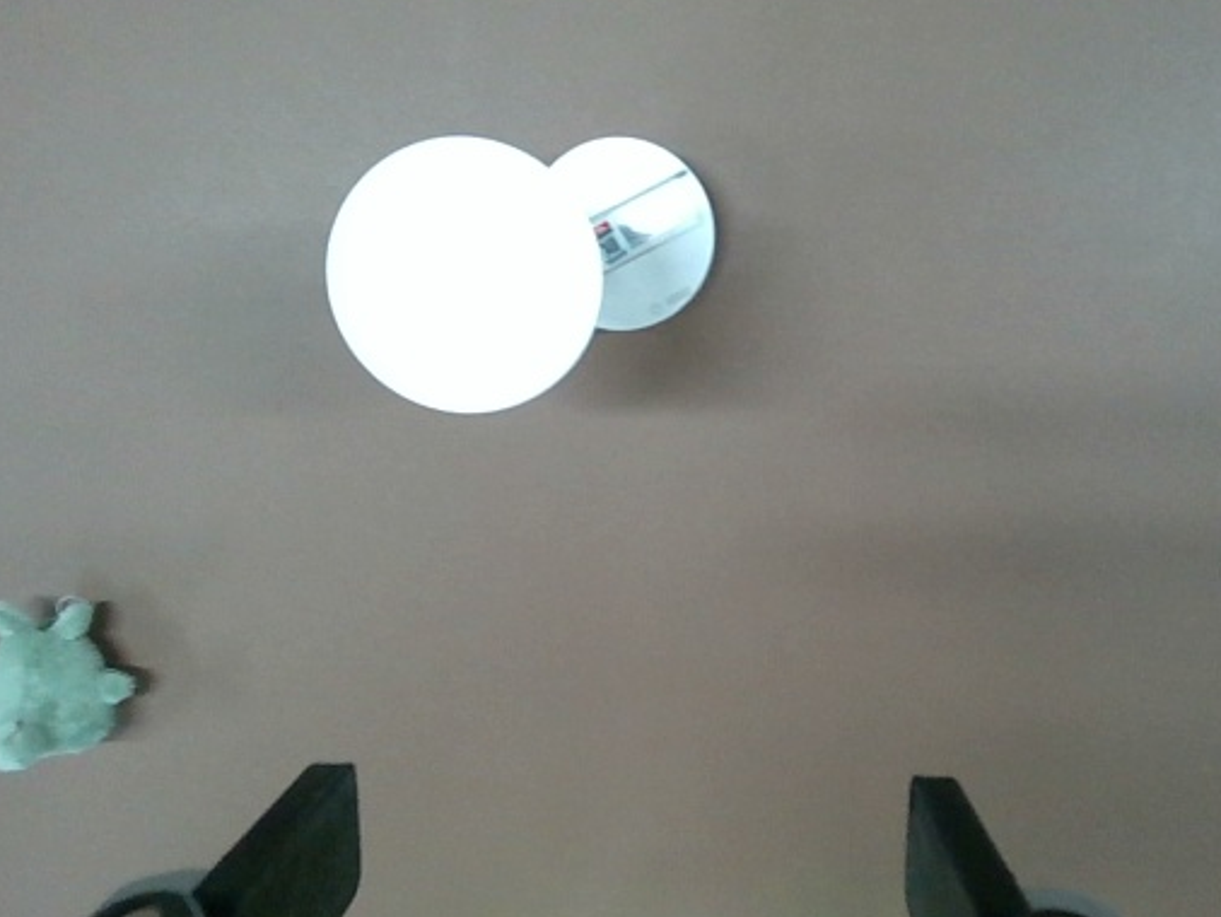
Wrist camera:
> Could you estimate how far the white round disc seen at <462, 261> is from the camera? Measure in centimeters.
about 40.3cm
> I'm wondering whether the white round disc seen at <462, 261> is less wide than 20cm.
yes
